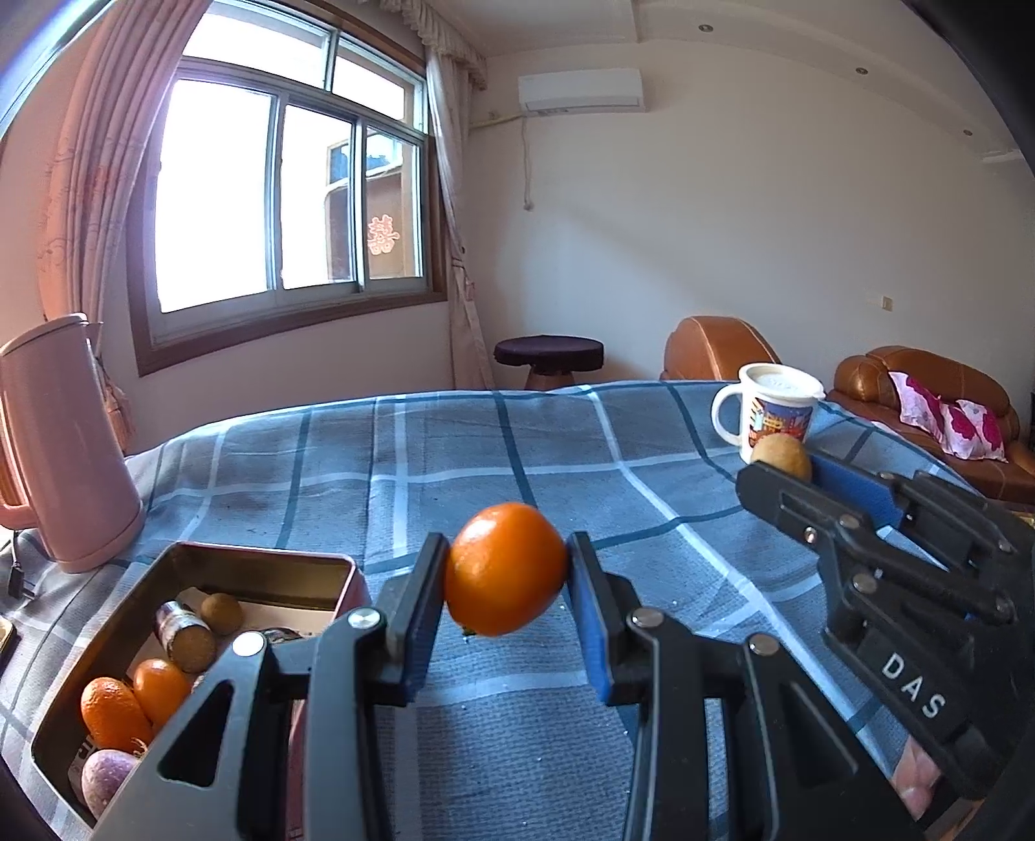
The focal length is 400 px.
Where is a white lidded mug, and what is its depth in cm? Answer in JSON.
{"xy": [773, 405], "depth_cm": 32.2}
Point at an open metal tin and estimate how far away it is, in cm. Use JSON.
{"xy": [272, 570], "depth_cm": 19.8}
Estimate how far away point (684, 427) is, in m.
0.412
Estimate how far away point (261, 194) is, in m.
1.046
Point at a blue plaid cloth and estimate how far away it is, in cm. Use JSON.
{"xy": [518, 453], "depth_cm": 37.5}
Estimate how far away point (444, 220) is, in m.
2.085
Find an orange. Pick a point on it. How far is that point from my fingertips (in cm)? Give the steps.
Where the fingertips would meet: pixel (505, 545), depth ≈ 13.1 cm
Orange: pixel (506, 570), depth ≈ 9.9 cm
Forward = object depth − fingertip depth = 9.9 − 13.1 = -3.2 cm
Right of the fingertips ≈ 0.0 cm
Down from the fingertips ≈ -0.2 cm
Total distance = √(forward² + right² + down²) = √((-3.2)² + 0.0² + (-0.2)²) = 3.2 cm
